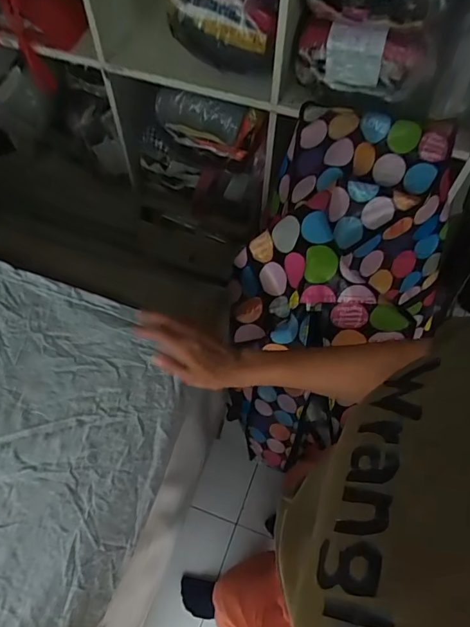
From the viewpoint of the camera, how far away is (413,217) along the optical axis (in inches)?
31.59

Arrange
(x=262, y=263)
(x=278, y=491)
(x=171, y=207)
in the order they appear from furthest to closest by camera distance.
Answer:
(x=171, y=207)
(x=278, y=491)
(x=262, y=263)

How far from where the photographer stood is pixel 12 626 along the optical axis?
42.4 cm

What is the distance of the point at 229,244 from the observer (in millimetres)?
1401

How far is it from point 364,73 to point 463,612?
0.989m

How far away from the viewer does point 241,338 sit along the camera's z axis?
72.3cm

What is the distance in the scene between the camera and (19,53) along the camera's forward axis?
1.158 m

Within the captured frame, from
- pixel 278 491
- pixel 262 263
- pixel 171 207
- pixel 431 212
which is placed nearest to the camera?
pixel 262 263

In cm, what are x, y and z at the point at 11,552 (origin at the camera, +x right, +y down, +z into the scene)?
(-26.4, 28.6, 46.1)

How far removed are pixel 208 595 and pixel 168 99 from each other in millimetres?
1272

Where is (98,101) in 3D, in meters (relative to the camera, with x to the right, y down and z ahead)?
(-0.394, -0.585, 1.309)

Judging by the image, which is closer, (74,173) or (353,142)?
(353,142)

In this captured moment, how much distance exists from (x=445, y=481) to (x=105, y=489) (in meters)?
0.418

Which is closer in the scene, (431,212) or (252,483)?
(431,212)

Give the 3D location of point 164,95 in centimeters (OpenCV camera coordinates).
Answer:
(-17.0, -49.7, 109.0)

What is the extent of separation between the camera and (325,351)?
1.702ft

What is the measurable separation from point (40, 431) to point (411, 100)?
934 millimetres

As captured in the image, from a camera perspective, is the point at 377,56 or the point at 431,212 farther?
the point at 377,56

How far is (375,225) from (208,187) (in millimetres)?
665

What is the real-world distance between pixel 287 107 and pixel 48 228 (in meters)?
1.071

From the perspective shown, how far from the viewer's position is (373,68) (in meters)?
0.940

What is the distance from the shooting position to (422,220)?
0.825 m

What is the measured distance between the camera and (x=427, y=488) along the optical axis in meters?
0.227
